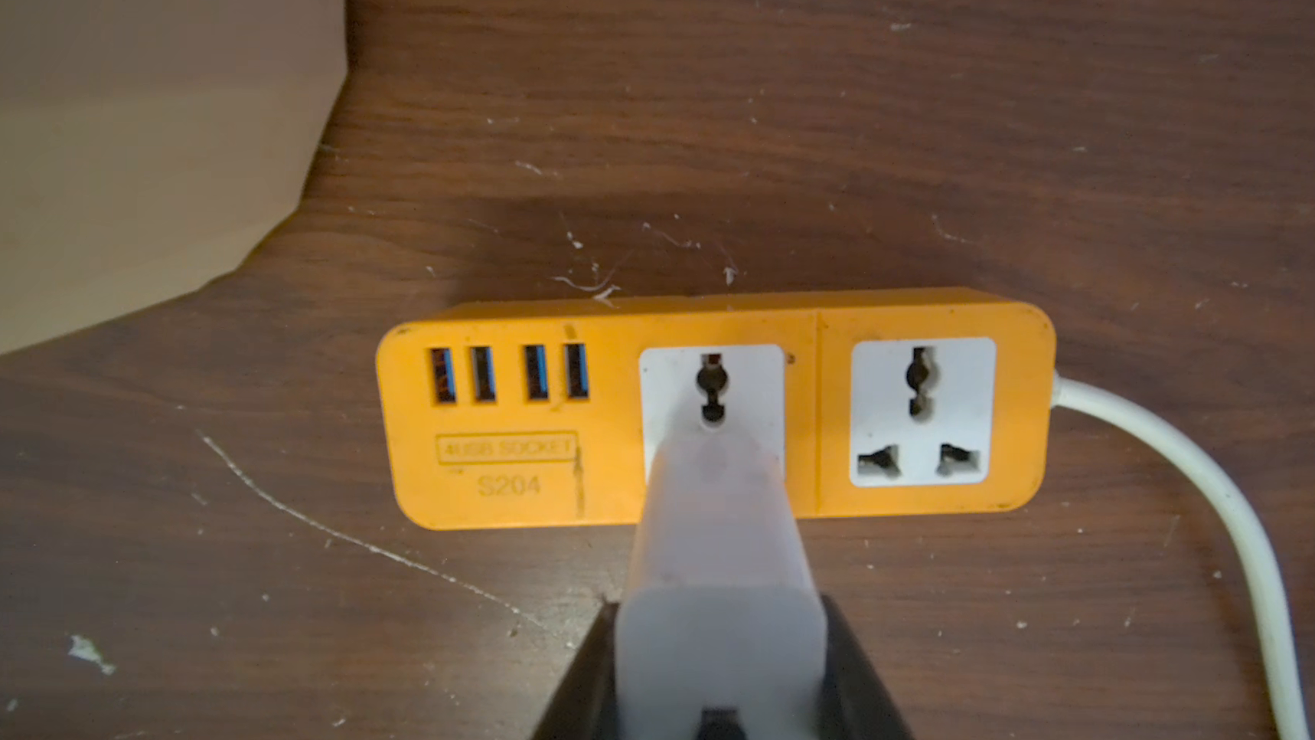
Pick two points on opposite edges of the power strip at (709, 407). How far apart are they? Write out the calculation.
Real size ≈ 15.7 cm
Opposite edges: (384, 418), (1050, 397)
Size in pixels = sqrt((1050 - 384)^2 + (418 - 397)^2) = 666 px
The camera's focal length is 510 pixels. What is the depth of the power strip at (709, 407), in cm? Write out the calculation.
Depth = focal length * real size / size in pixels = 510 * 15.7 / 666 = 12.0 cm
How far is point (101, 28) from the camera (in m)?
0.078
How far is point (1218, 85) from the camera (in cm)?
14.0
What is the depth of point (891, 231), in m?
0.146
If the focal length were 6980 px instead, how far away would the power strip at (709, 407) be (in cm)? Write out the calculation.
Depth = focal length * real size / size in pixels = 6980 * 15.7 / 666 = 164.5 cm
